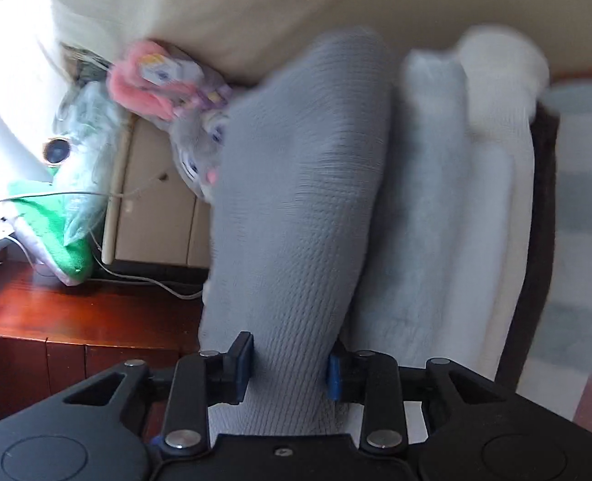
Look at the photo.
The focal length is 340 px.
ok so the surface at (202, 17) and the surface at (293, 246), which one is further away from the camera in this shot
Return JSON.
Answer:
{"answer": "surface at (202, 17)"}
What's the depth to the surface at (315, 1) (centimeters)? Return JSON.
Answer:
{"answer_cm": 33.5}
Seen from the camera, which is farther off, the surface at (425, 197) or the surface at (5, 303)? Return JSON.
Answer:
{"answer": "surface at (5, 303)"}
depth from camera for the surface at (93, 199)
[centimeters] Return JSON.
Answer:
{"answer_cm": 52.4}
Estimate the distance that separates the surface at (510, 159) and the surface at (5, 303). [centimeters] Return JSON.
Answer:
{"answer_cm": 58.4}
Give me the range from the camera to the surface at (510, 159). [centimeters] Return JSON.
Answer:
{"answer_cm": 14.9}
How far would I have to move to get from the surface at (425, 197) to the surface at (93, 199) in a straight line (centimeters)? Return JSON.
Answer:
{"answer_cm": 56.6}
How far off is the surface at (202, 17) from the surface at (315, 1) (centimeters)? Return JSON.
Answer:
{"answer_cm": 15.8}
